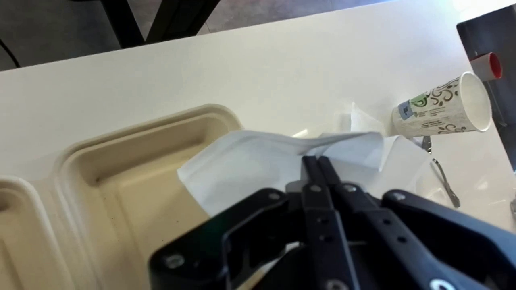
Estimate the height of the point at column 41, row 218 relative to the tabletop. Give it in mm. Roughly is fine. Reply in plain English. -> Its height is 40mm.
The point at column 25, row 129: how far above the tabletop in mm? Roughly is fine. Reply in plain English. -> It's 0mm up.
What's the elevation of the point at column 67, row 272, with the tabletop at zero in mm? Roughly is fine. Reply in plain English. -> Its height is 41mm.
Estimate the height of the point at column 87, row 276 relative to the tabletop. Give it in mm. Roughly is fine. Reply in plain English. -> It's 40mm up.
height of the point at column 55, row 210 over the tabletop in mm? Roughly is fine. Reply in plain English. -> Its height is 39mm.
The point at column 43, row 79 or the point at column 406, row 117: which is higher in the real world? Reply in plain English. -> It's the point at column 406, row 117.
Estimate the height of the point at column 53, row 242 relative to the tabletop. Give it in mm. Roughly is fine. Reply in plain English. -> Its height is 41mm.
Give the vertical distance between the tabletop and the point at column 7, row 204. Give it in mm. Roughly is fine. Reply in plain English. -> Its height is 15mm.
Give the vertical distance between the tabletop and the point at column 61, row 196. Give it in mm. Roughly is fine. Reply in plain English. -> Its height is 38mm.
